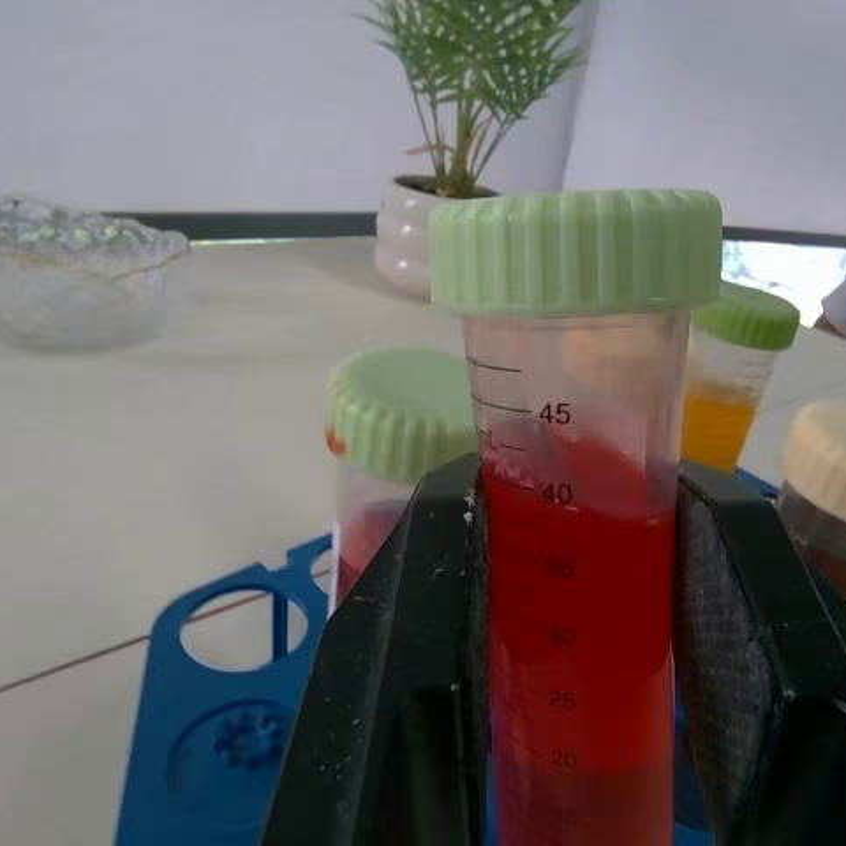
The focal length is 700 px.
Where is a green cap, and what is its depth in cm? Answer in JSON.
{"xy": [578, 251], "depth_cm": 6.9}
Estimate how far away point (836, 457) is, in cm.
14.1
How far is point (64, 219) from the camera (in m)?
0.412
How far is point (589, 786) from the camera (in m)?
0.089
